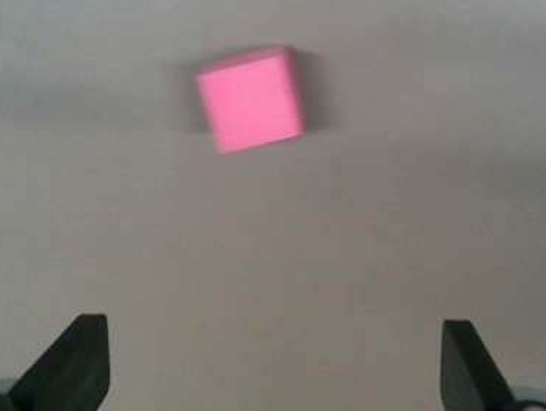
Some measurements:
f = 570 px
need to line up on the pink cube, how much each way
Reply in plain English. Move 3.3 cm left and 7.4 cm up.
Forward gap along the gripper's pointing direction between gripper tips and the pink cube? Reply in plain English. Estimated 23.9 cm.
